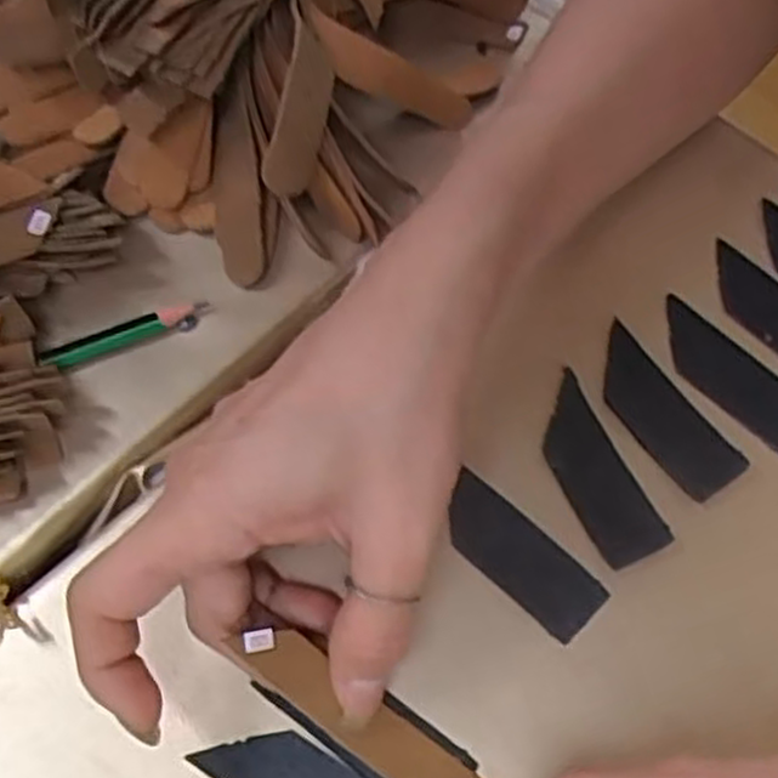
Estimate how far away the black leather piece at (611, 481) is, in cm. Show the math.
Edges: (561, 376), (666, 547)
Physical size ≈ 6.5 cm
Size in the image = √((666 − 561)² + (547 − 376)²) = 201 px
Focal length ≈ 930 px
Depth = focal length × physical size / size in the image = 930 × 6.5 / 201 = 30.1 cm
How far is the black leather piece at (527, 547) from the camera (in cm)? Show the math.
Edges: (451, 497), (589, 621)
Physical size ≈ 5.8 cm
Size in the image = √((589 − 451)² + (621 − 497)²) = 186 px
Depth = focal length × physical size / size in the image = 930 × 5.8 / 186 = 29.0 cm
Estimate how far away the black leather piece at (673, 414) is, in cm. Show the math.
Edges: (609, 333), (740, 476)
Physical size ≈ 6.5 cm
Size in the image = √((740 − 609)² + (476 − 333)²) = 194 px
Depth = focal length × physical size / size in the image = 930 × 6.5 / 194 = 31.2 cm
